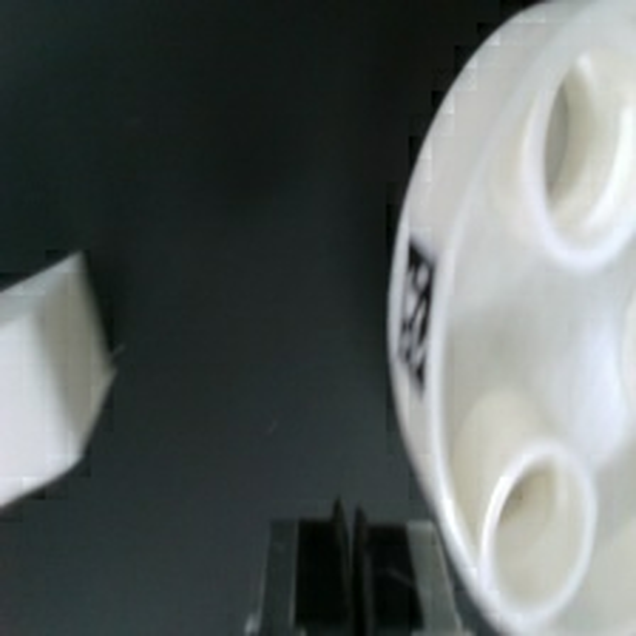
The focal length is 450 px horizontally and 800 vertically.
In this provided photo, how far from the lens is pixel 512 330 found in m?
0.14

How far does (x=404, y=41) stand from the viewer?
0.13 metres

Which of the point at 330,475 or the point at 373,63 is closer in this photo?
the point at 373,63

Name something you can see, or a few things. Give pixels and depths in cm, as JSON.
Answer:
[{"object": "seat", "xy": [526, 285], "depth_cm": 14.3}]

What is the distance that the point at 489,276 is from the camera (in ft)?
0.46

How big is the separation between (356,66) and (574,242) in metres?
0.07

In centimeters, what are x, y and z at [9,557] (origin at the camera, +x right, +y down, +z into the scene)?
(-9.3, 4.1, 13.4)

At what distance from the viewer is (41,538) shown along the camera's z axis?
136 mm

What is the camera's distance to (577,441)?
155mm

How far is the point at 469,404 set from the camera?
0.476 ft

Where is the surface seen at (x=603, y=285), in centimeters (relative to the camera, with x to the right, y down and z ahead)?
(9.2, -0.5, 14.7)

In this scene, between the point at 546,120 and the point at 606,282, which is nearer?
the point at 546,120

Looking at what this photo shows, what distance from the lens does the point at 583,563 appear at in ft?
0.46

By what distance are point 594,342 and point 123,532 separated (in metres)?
0.16

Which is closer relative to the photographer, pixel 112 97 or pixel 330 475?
pixel 112 97

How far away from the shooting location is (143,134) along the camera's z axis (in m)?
0.12

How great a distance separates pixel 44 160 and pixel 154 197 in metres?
0.03

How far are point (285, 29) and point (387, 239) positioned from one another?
0.05 metres
